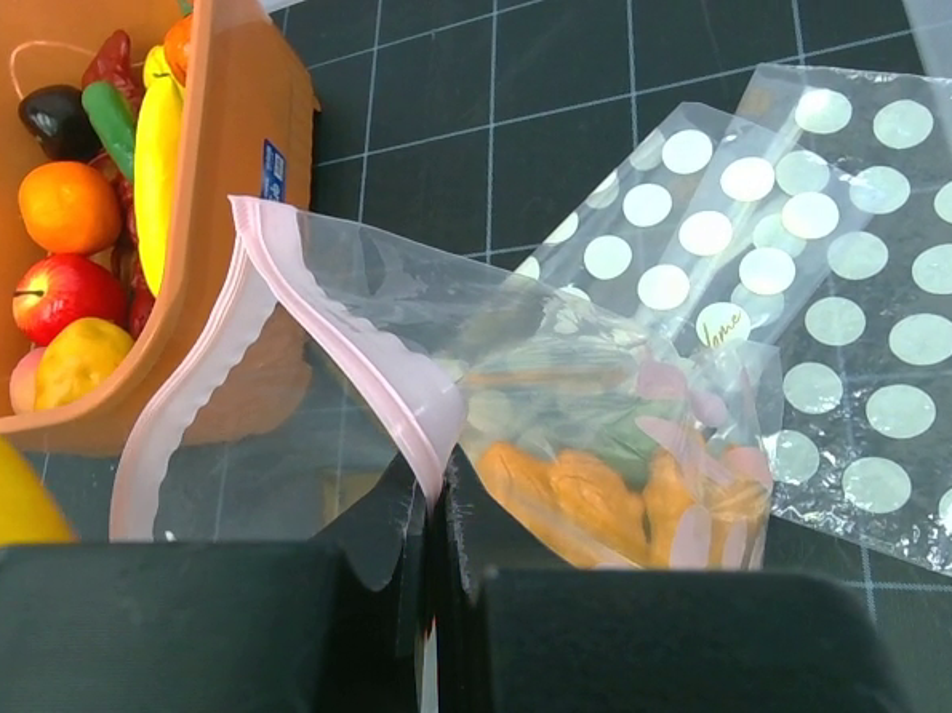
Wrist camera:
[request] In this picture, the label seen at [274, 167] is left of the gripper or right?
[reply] Left.
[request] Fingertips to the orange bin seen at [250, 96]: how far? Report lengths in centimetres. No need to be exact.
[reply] Approximately 36 centimetres.
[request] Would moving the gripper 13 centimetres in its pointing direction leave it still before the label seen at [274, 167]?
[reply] Yes.
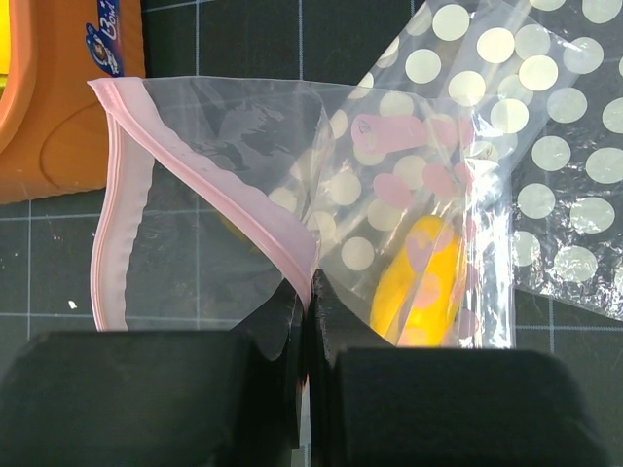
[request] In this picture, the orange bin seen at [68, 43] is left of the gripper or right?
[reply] Left.
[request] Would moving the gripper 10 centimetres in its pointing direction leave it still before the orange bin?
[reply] Yes.
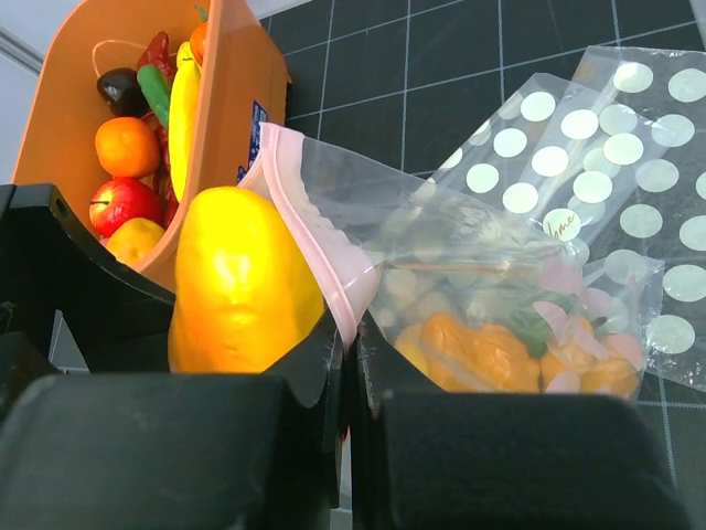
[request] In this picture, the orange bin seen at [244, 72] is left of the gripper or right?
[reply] Left.
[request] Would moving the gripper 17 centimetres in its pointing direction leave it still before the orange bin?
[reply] Yes.
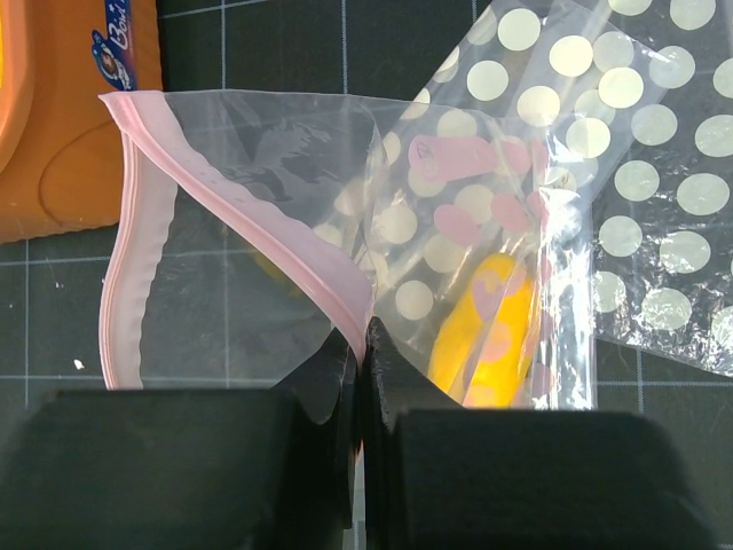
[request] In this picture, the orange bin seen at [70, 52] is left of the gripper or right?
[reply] Left.
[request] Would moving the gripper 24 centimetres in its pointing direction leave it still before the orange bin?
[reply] No.
